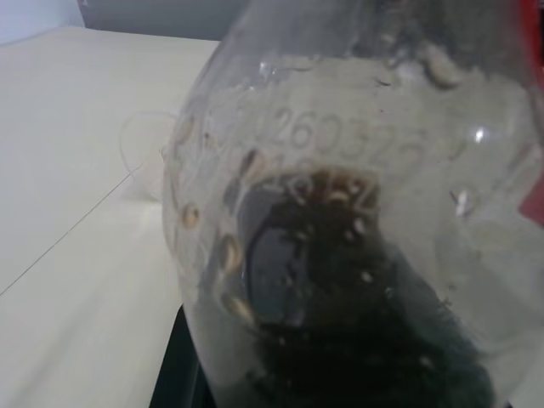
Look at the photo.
### the depth at the spot at (39, 391)? Round it. Answer in a sentence.
The z-distance from the camera to the spot at (39, 391) is 13 centimetres.

### the depth at the spot at (136, 257)? Round it. Answer in a sentence.
The z-distance from the camera to the spot at (136, 257) is 19 centimetres.

### the depth at the spot at (249, 227)? Round it. Answer in a sentence.
The z-distance from the camera to the spot at (249, 227) is 15 centimetres.

### the depth at the spot at (112, 256)? Round it. Answer in a sentence.
The z-distance from the camera to the spot at (112, 256) is 19 centimetres.

### the depth at the spot at (289, 215)? Round it. Answer in a sentence.
The z-distance from the camera to the spot at (289, 215) is 16 centimetres.

